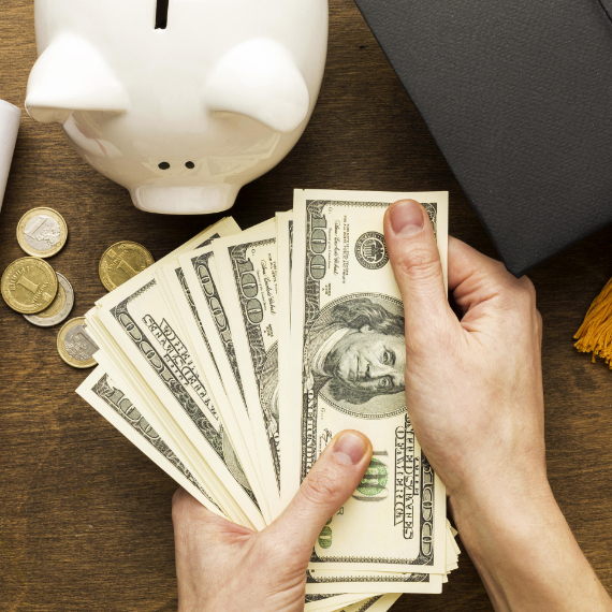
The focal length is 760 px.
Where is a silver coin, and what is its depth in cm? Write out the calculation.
Position in the image: (56, 306)
Opposite edges: (40, 326), (71, 285)
Size in pixels = √((71 − 40)² + (326 − 285)²) = 51 px
Actual size ≈ 2.3 cm
Depth = focal length × actual size / size in pixels = 760 × 2.3 / 51 = 34.3 cm
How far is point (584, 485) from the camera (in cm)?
34.4
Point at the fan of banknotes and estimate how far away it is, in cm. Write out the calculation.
Position in the image: (285, 383)
Opposite edges: (198, 235), (404, 589)
Size in pixels = √((404 − 198)² + (589 − 235)²) = 410 px
Actual size ≈ 17.0 cm
Depth = focal length × actual size / size in pixels = 760 × 17.0 / 410 = 31.5 cm
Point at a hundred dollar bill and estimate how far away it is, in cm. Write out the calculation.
Position in the image: (360, 381)
Opposite edges: (337, 191), (382, 568)
Size in pixels = √((382 − 337)² + (568 − 191)²) = 380 px
Actual size ≈ 15.6 cm
Depth = focal length × actual size / size in pixels = 760 × 15.6 / 380 = 31.2 cm
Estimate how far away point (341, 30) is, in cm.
33.1
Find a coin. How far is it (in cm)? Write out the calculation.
Position in the image: (122, 263)
Opposite edges: (100, 278), (146, 249)
Size in pixels = √((146 − 100)² + (278 − 249)²) = 54 px
Actual size ≈ 2.4 cm
Depth = focal length × actual size / size in pixels = 760 × 2.4 / 54 = 33.8 cm
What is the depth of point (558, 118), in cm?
27.7
